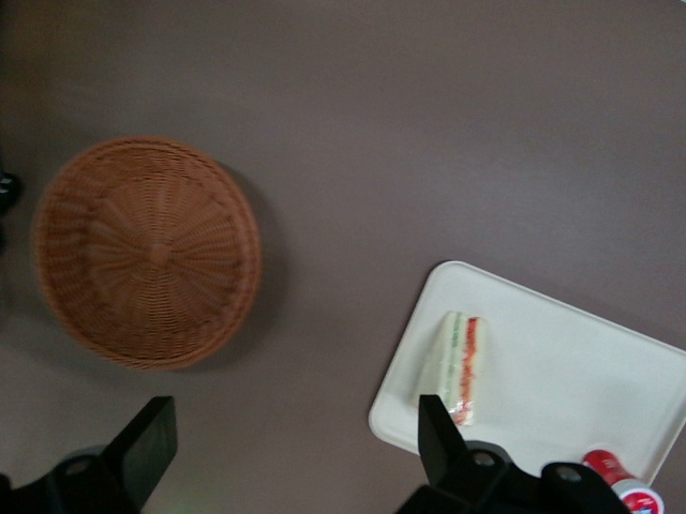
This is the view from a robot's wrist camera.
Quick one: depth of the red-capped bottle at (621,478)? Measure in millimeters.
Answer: It's 493 mm away.
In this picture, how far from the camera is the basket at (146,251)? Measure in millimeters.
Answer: It's roughly 560 mm from the lens.
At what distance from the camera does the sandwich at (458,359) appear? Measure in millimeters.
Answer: Looks like 550 mm.
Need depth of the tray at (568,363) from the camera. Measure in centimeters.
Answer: Its depth is about 54 cm.
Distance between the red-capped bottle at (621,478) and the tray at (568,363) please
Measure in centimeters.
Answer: It comes to 14 cm.
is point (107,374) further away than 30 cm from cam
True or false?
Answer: true
